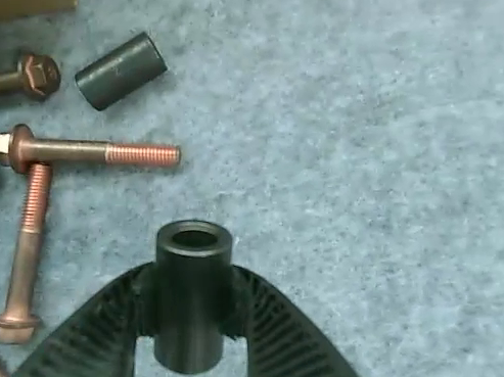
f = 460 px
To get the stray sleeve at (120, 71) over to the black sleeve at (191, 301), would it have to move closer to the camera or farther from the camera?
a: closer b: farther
a
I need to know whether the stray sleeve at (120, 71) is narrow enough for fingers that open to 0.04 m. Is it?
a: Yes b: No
a
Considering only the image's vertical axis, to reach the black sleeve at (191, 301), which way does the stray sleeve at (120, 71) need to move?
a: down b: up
a
